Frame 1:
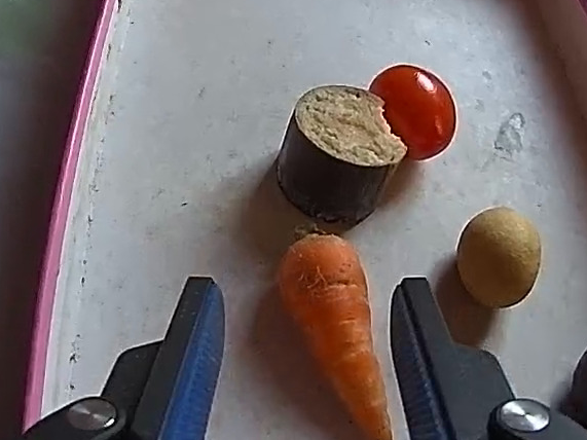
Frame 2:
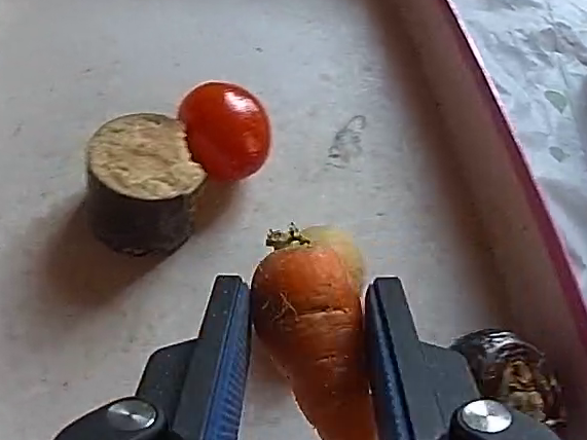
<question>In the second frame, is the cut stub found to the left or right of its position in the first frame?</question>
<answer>left</answer>
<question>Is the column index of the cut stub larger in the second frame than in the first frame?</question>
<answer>no</answer>
